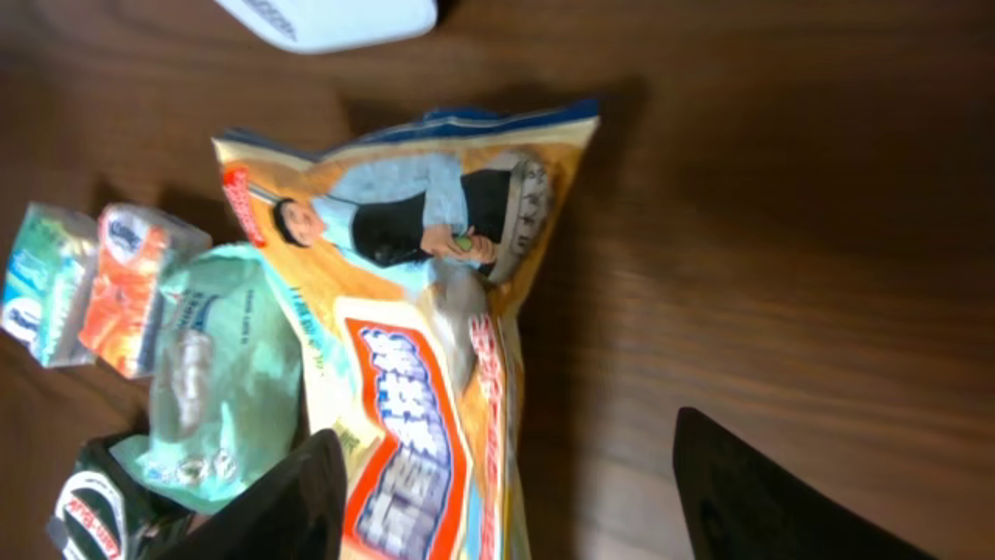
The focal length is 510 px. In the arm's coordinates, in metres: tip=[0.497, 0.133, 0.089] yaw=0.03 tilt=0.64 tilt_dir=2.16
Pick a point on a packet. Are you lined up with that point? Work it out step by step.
Packet: pixel (53, 255)
Going straight down, the gripper lands at: (589, 399)
Offset right in the image ≈ -0.263 m
Offset up in the image ≈ 0.060 m
Image right, in the arm's axes = (cos(yaw), sin(yaw)) = (cos(0.03), sin(0.03)) = (1.000, 0.030)
Image up, in the arm's axes = (-sin(yaw), cos(yaw)) = (-0.030, 1.000)
Move = offset right · image right + offset up · image up = -0.263 · (1.000, 0.030) + 0.060 · (-0.030, 1.000) = (-0.265, 0.052) m
Target = tip + move = (0.497, 0.133) + (-0.265, 0.052) = (0.232, 0.185) m
Distance to move = √((-0.265)² + 0.052²) = 0.270 m
Lined up (within 0.02 m)? 0.270 ≥ 0.02, so no
